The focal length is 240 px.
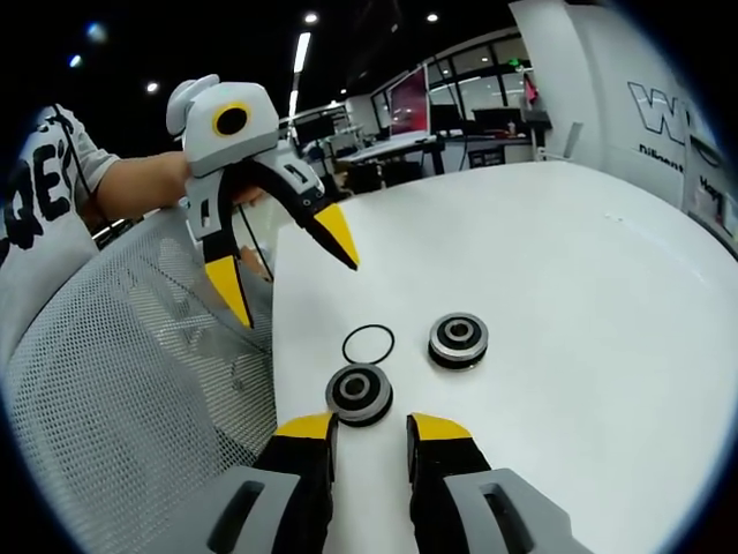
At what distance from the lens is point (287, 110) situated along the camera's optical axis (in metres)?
3.18

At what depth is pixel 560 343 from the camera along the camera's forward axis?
14.1 cm

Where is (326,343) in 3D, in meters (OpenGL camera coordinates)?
(-0.039, -0.044, -0.204)

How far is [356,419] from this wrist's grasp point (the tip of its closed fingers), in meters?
0.02

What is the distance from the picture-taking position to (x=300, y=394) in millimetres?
167

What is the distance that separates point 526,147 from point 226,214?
2.31 meters

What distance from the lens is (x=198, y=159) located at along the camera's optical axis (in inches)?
4.70

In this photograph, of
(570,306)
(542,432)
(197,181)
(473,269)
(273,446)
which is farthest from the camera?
(473,269)

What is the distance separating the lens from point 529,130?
4.785 feet

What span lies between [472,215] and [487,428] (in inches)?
12.55

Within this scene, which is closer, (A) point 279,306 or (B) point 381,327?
(B) point 381,327

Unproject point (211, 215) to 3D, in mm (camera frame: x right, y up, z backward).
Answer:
(-111, 53, -136)

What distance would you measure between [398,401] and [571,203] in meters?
0.47

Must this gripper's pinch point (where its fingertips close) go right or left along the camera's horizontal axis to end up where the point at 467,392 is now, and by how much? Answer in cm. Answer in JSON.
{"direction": "right", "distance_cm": 5.7}

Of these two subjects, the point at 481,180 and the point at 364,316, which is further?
the point at 481,180

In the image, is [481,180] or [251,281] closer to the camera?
[251,281]

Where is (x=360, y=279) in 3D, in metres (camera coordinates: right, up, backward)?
(-0.013, 0.014, -0.270)

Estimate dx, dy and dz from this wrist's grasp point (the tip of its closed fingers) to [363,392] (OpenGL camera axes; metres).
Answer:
(-0.009, 0.002, -0.012)

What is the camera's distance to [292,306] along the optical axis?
259 mm

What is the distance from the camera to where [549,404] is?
0.367 feet

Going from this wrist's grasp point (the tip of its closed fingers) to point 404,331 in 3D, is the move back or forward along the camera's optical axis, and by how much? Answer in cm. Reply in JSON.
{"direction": "forward", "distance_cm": 6.9}

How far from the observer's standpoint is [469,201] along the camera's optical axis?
1.304ft

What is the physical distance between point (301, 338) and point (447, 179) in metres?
0.53

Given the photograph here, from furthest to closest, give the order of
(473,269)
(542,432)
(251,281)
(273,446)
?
(251,281)
(473,269)
(542,432)
(273,446)

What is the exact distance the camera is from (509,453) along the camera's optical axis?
99 millimetres

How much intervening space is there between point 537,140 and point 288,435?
2.45 metres

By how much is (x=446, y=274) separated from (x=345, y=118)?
444.2 centimetres
